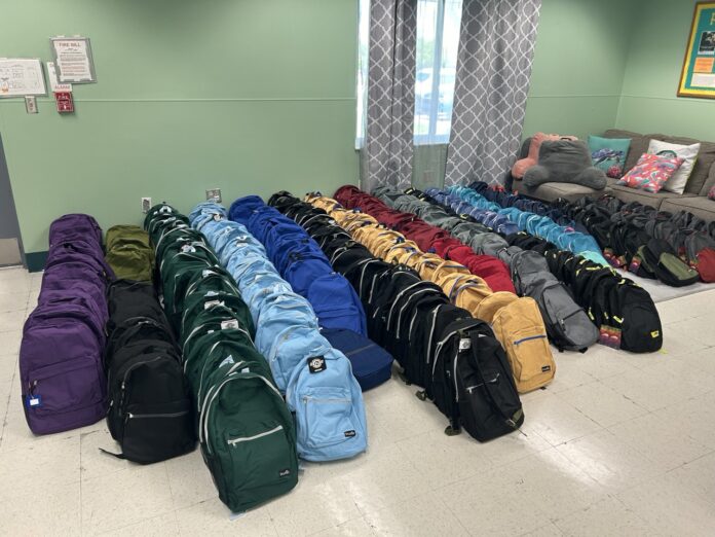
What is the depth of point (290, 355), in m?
2.295
